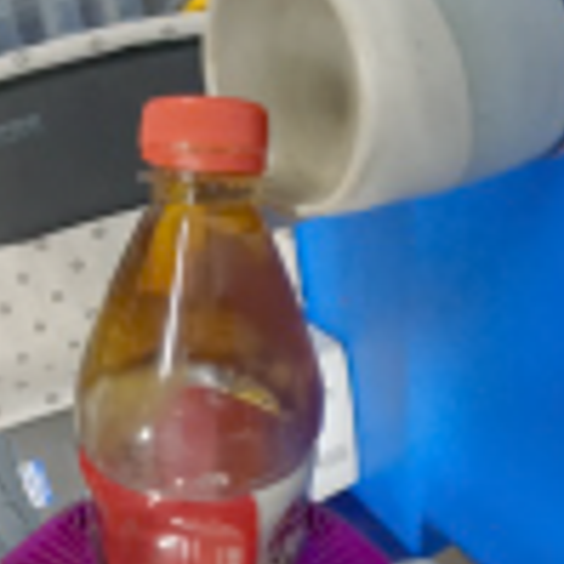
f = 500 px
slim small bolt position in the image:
No slim small bolt in view
orange-red cap pixel:
(207, 139)
cream-coloured cup position in the image:
(407, 59)
